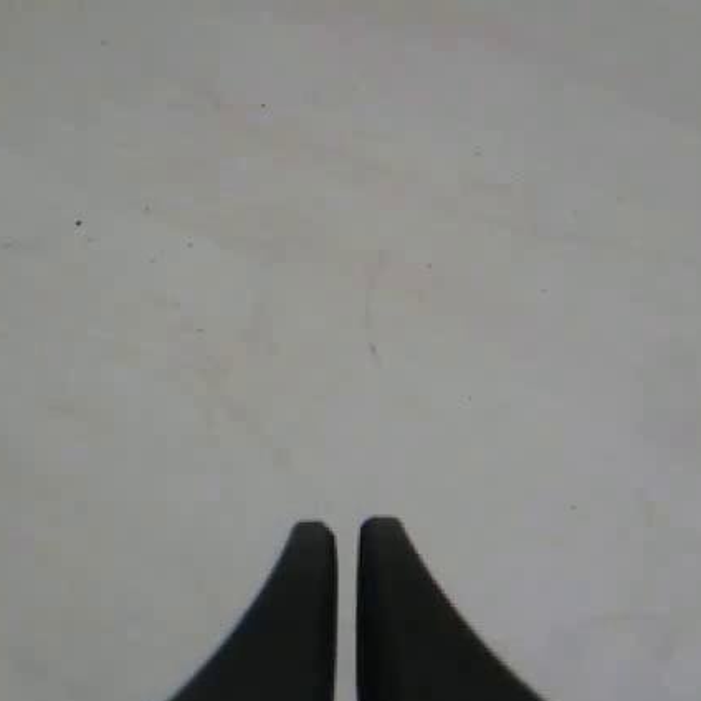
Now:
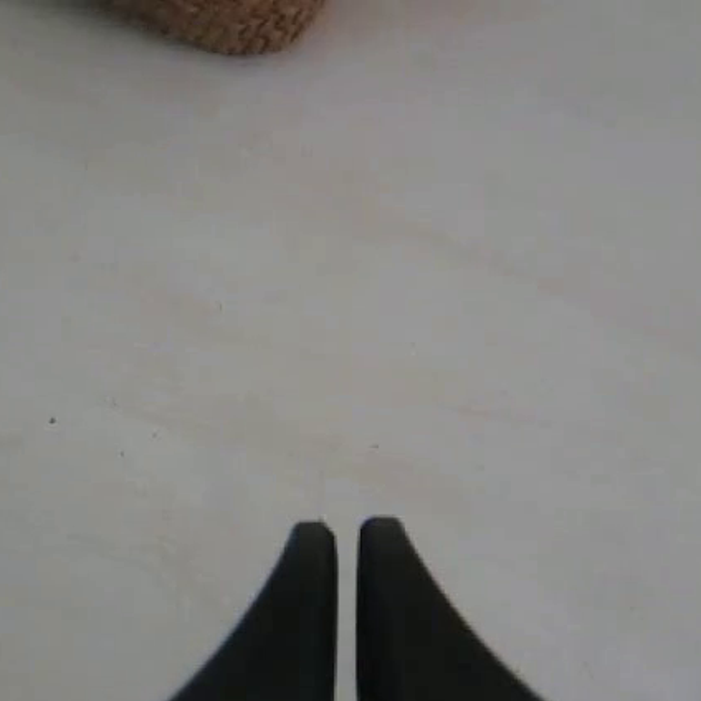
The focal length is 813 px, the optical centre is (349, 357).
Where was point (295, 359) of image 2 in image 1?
[343, 174]
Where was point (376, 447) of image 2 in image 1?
[429, 273]
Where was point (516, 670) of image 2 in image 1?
[569, 508]
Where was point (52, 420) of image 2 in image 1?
[79, 230]
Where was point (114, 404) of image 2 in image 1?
[147, 215]
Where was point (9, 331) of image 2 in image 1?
[31, 131]
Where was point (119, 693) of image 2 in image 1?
[154, 512]
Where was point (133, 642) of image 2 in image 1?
[167, 462]
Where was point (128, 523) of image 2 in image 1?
[162, 341]
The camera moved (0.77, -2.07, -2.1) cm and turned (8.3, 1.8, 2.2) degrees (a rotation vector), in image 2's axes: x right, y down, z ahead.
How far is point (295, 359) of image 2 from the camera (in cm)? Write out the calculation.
Match in image 1: (343, 174)
Lens distortion: small
Corrected for the turn = (343, 174) rotated by (-8.3, -1.8, -2.2) degrees = (313, 295)
Disparity in y = 295 - 359 = -64 px
Pixels from centre = 295 - 357 = -62 px
Depth = (focal length * move down - pixels from centre * move ahead) / disparity = (813 * (-2.07) - (-62) * (-2.1)) / (-64) = (-1682.91 - 130.2) / (-64) = -1813.11 / (-64) = 28.3 cm
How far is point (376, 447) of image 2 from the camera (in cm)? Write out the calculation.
Match in image 1: (429, 273)
Lens distortion: small
Corrected for the turn = (429, 273) rotated by (-8.3, -1.8, -2.2) degrees = (402, 389)
Disparity in y = 389 - 447 = -58 px
Pixels from centre = 389 - 357 = 32 px
Depth = (focal length * move down - pixels from centre * move ahead) / disparity = (813 * (-2.07) - 32 * (-2.1)) / (-58) = (-1682.91 - (-67.2)) / (-58) = -1615.71 / (-58) = 27.9 cm
